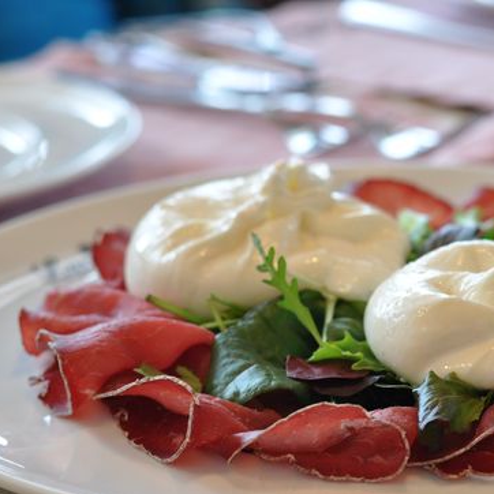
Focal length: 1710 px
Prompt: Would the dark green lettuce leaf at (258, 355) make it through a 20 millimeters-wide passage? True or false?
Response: False

